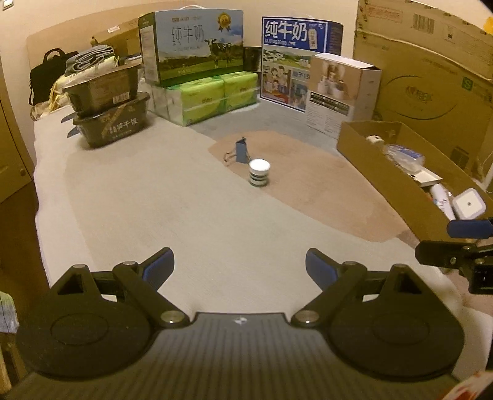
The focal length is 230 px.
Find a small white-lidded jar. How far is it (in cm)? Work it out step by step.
Position in the image: (259, 173)
Edges: (259, 158), (259, 187)
Apparent size = 187 - 158 = 29 px
Real size ≈ 4.4 cm
Distance from the camera = focal length · real size / apparent size = 230 · 4.4 / 29 = 34.9 cm
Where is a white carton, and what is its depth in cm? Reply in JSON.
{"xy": [342, 92], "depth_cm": 42.2}
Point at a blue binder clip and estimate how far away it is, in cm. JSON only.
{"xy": [241, 151], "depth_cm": 39.5}
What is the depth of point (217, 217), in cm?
30.9
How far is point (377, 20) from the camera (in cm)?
36.0
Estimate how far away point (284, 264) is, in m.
0.253
